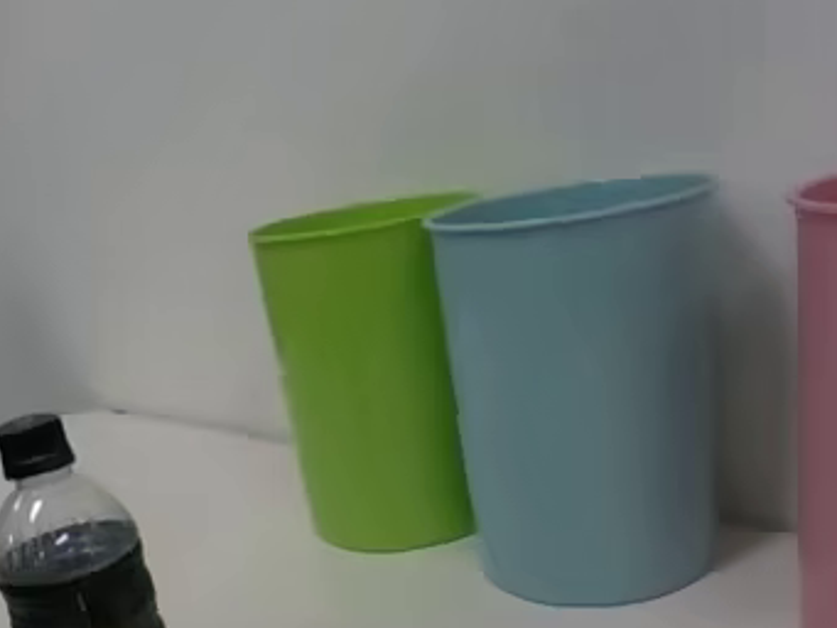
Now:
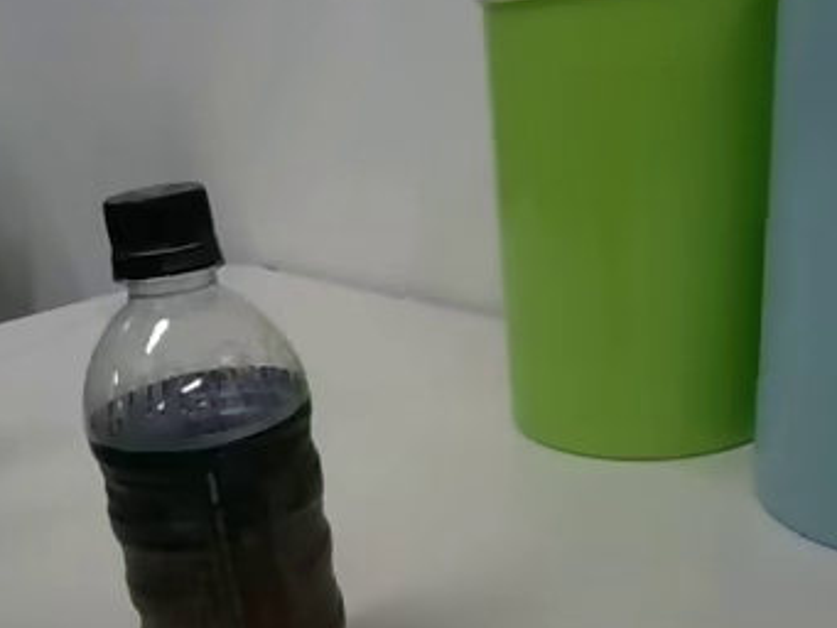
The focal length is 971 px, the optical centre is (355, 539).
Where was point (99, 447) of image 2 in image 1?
[3, 585]
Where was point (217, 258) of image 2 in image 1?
[70, 458]
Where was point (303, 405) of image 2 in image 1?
[136, 545]
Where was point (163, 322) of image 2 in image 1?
[38, 501]
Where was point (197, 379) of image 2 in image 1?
[64, 533]
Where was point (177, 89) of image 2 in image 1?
[22, 266]
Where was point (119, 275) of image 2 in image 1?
[8, 475]
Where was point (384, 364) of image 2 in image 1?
[215, 490]
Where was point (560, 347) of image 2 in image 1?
[335, 473]
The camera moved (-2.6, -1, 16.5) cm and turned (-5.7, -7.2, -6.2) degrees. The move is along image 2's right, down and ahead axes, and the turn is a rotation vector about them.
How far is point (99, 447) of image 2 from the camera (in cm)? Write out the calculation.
Match in image 1: (3, 585)
Lens distortion: small
Without the rotation = (3, 585) rotated by (5.7, 7.2, 6.2) degrees = (137, 458)
Shift in x = 137 − 99 = 38 px
Pixels from centre = 137 − 355 = -218 px
Depth = (focal length × move right − pixels from centre × move ahead) ÷ shift = (971 × (-2.6) − (-218) × 16.5) ÷ 38 = (-2524.6 − (-3597)) ÷ 38 = 1072.4 ÷ 38 = 28.2 cm
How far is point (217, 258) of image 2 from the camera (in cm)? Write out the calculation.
Match in image 1: (70, 458)
Lens distortion: small
Without the rotation = (70, 458) rotated by (5.7, 7.2, 6.2) degrees = (211, 340)
Shift in y = 340 − 258 = 82 px
Pixels from centre = 340 − 539 = -199 px
Depth = (focal length × move down − pixels from centre × move ahead) ÷ shift = (971 × (-1) − (-199) × 16.5) ÷ 82 = (-971 − (-3283.5)) ÷ 82 = 2312.5 ÷ 82 = 28.2 cm
